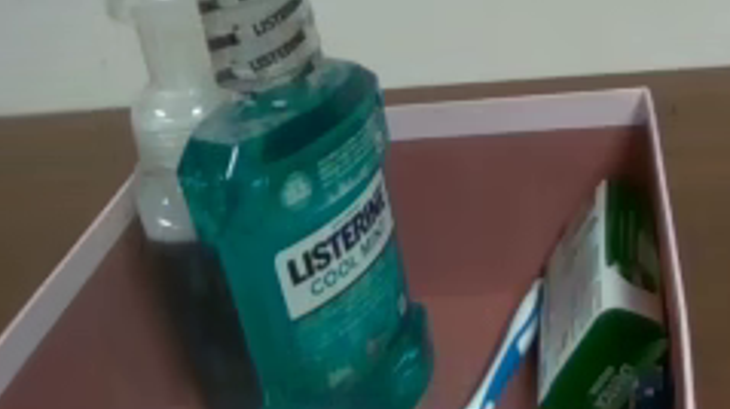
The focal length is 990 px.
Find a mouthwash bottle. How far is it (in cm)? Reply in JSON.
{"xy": [282, 178], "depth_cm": 28.9}
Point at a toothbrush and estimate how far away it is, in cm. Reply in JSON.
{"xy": [520, 352], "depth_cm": 38.7}
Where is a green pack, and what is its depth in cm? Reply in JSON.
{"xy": [600, 340], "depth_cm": 32.1}
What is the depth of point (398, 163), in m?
0.40
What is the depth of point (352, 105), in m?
0.30
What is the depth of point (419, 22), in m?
0.63
